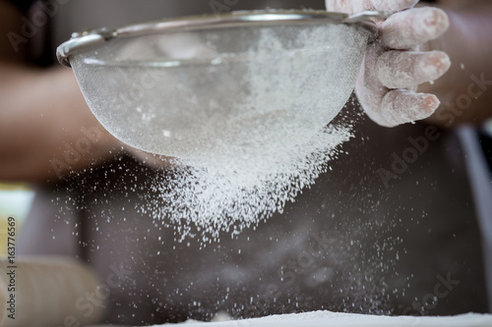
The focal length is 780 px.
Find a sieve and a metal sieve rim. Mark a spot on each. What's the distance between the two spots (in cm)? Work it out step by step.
Sieve: at (219, 78), depth ≈ 48.7 cm
Metal sieve rim: at (215, 22), depth ≈ 45.4 cm
Gap across the image ≈ 2.9 cm
Depth gap = 48.7 - 45.4 = 3.3 cm
Straight-line distance = sqrt(gap across the image^2 + depth gap^2) = sqrt(2.9^2 + 3.3^2) = 4.4 cm
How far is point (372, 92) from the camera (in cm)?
55.3
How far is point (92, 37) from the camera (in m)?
0.478
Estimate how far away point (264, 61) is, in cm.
48.1
